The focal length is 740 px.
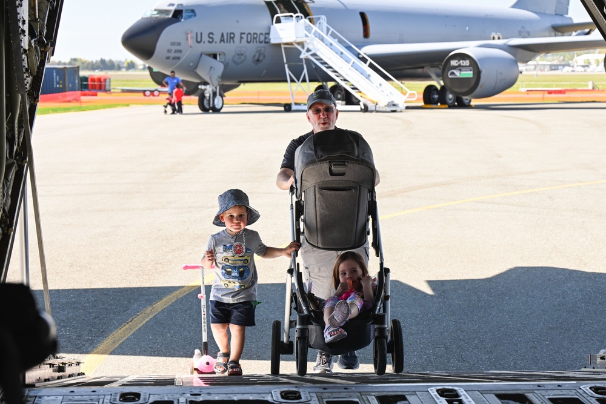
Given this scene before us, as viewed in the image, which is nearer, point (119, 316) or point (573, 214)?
point (119, 316)

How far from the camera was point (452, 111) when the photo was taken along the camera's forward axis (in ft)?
112

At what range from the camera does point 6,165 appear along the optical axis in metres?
3.87

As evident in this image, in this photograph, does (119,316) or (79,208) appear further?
(79,208)

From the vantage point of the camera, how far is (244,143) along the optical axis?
65.6 ft

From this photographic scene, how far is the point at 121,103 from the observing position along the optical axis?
46094mm

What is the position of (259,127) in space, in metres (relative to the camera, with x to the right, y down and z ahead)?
(-1.46, -2.52, 25.03)

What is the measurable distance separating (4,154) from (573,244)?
7040 mm

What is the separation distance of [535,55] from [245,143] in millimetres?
22127

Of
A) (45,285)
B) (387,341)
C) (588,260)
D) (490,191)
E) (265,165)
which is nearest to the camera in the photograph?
(45,285)

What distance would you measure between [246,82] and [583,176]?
22.6 meters

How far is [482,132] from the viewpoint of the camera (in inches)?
895

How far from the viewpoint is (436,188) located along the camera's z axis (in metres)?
13.0

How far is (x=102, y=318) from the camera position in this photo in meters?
6.21

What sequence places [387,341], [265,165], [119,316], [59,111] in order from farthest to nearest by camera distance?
1. [59,111]
2. [265,165]
3. [119,316]
4. [387,341]

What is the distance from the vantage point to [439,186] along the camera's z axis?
13.2 m

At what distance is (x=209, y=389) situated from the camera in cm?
355

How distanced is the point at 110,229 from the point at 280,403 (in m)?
6.86

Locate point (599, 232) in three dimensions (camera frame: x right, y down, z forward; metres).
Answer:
(3.78, 0.39, 9.44)

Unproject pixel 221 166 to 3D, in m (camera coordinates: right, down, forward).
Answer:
(-1.70, -0.73, 15.48)

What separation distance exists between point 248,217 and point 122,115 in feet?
94.2

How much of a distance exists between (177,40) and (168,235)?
73.5 feet

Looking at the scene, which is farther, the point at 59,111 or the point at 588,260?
the point at 59,111
